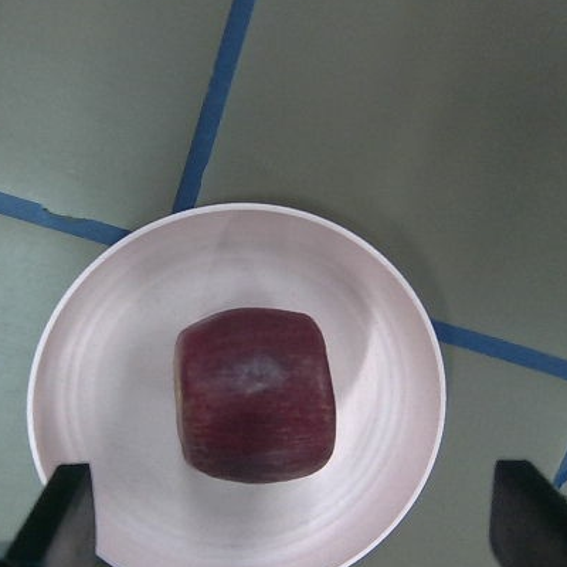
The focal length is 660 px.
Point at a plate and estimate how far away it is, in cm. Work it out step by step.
Location: (189, 533)
Opposite edges: (120, 242), (357, 558)
Apparent size = sqrt((357 - 120)^2 + (558 - 242)^2) = 395 px
Actual size ≈ 19.4 cm
Depth = focal length * actual size / apparent size = 660 * 19.4 / 395 = 32.4 cm
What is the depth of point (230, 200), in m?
0.314
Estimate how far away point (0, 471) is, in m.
0.339
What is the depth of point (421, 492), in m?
0.356
